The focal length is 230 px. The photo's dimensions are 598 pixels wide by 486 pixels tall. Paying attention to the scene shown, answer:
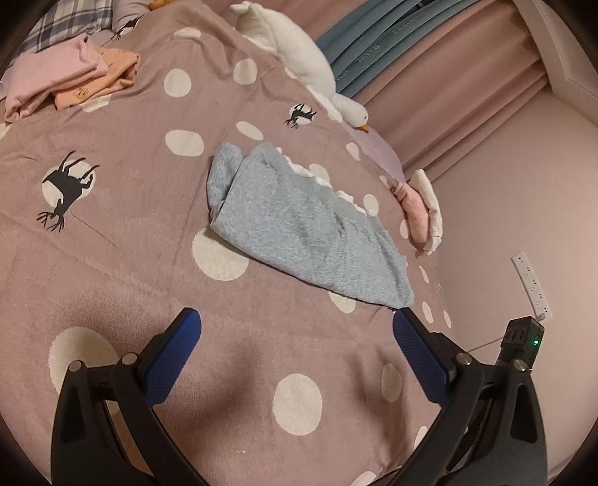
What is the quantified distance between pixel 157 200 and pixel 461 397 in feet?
0.92

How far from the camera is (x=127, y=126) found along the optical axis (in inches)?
8.66

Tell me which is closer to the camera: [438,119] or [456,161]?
[438,119]

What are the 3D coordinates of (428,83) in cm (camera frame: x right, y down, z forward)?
(78.5, -98.2, 97.2)

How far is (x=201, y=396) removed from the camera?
0.466ft

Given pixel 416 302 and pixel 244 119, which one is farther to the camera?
pixel 416 302

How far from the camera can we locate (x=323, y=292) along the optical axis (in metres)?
0.31

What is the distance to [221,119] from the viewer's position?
0.39 meters

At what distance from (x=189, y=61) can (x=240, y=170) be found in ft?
1.06

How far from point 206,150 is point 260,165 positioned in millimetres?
91

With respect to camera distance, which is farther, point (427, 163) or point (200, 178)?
point (427, 163)

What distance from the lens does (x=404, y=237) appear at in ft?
2.40

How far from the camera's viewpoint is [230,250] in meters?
0.25

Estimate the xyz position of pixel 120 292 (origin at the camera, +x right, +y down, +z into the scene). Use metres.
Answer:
(-0.147, 0.039, 0.142)

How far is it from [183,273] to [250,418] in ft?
0.48

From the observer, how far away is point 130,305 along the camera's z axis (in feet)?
0.47

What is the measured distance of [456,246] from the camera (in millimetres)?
1169
